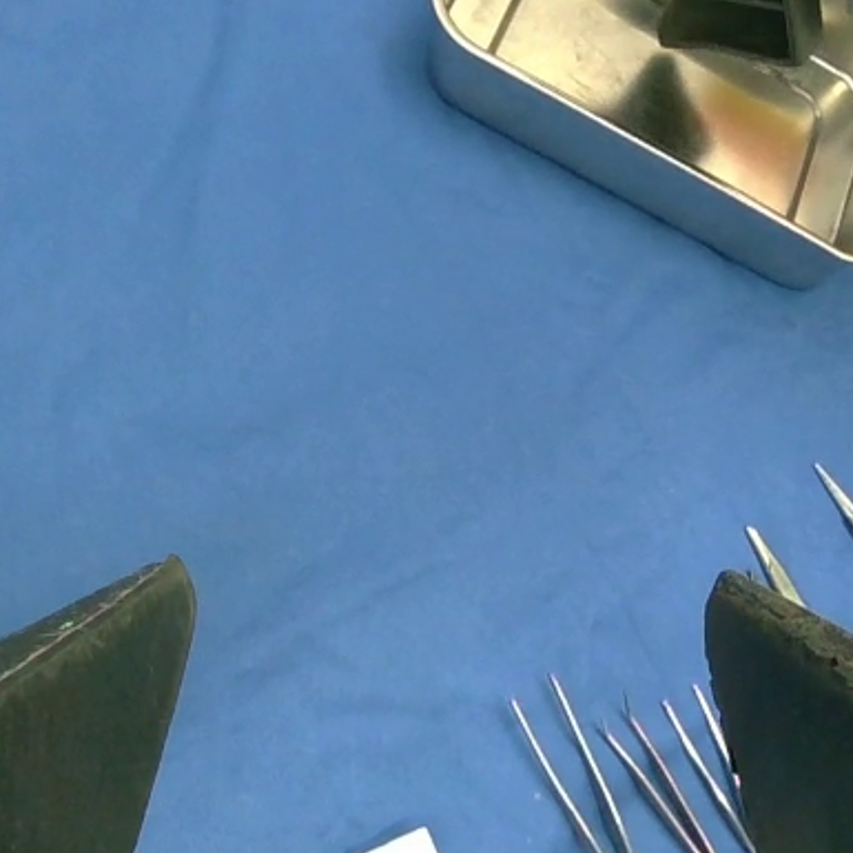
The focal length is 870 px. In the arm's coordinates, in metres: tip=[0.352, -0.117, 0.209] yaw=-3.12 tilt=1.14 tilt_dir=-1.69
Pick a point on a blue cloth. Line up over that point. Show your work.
Blue cloth: pixel (147, 262)
Where the gripper would land: (299, 648)
Gap right in the image ≈ -0.068 m
Gap up in the image ≈ 0.148 m
Image right, in the arm's axes = (cos(yaw), sin(yaw)) = (cos(-3.12), sin(-3.12)) = (-1.000, -0.022)
Image up, in the arm's axes = (-sin(yaw), cos(yaw)) = (0.022, -1.000)
Move = gap right × image right + gap up × image up = -0.068 × (-1.000, -0.022) + 0.148 × (0.022, -1.000) = (0.071, -0.147) m
Target = tip + move = (0.352, -0.117) + (0.071, -0.147) = (0.423, -0.264) m
Length of the move = √(0.071² + (-0.147)²) = 0.163 m
Already lined up (within 0.02 m)? 0.163 ≥ 0.02, so no
